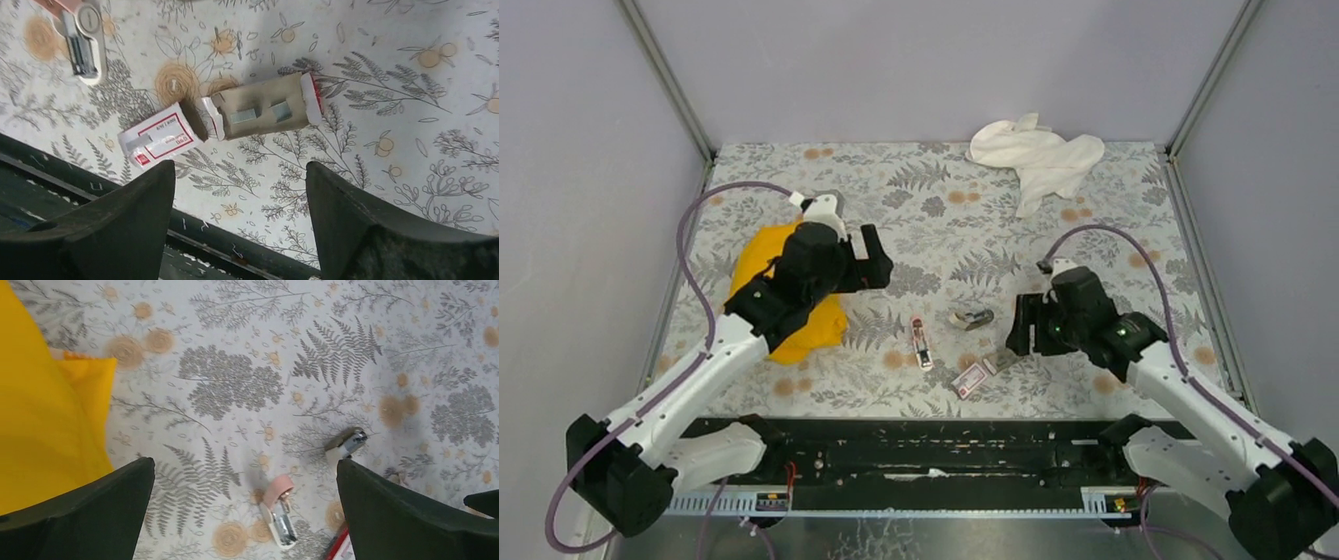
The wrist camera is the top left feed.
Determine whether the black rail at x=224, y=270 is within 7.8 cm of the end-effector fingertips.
No
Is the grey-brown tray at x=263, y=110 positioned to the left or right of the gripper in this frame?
Right
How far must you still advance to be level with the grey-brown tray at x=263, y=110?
~82 mm
